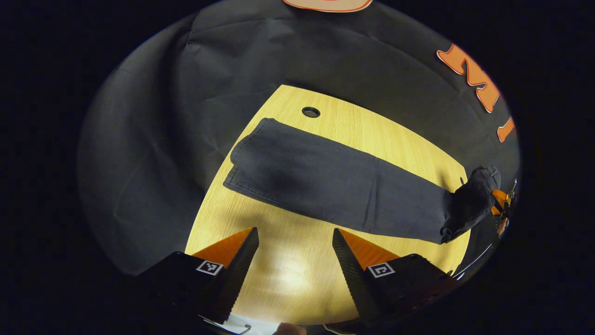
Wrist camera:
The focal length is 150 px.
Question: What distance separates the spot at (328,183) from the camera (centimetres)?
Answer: approx. 28.6 cm

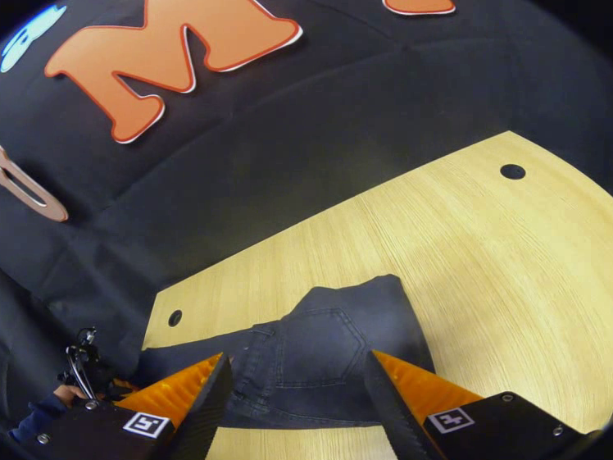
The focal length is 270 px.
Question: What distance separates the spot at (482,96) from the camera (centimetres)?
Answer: approx. 36.8 cm

